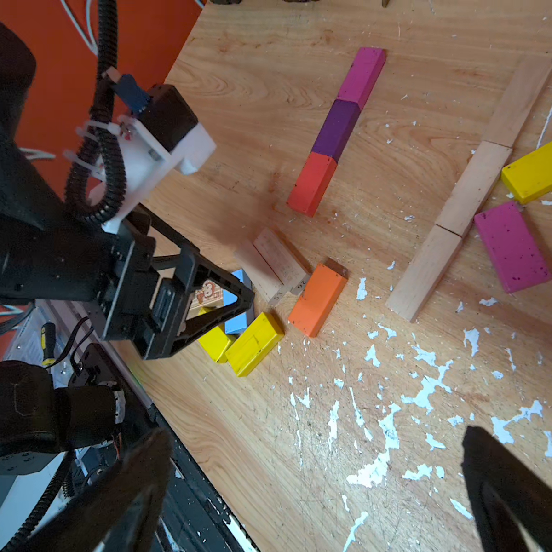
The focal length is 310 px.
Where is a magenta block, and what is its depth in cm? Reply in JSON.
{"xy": [518, 261], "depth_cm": 22.5}
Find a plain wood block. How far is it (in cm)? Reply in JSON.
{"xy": [438, 250], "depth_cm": 25.1}
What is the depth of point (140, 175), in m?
0.19
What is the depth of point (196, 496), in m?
0.31
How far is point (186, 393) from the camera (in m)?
0.34
